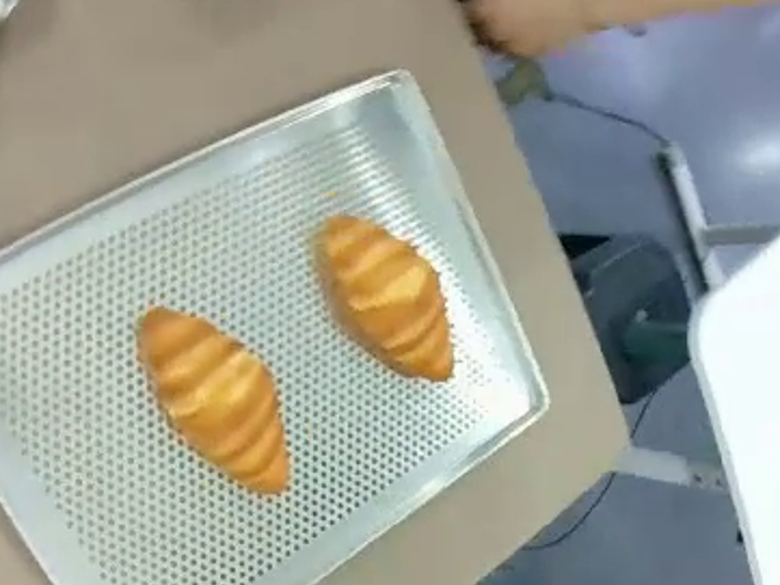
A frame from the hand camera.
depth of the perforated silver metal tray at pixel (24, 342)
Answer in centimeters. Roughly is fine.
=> 45cm
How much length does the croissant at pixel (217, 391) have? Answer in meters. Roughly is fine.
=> 0.14m
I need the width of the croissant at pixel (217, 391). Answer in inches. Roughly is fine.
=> 3in
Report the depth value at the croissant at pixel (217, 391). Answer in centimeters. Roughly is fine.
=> 48cm
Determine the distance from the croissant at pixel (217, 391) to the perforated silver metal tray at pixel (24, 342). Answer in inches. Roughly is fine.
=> 5in
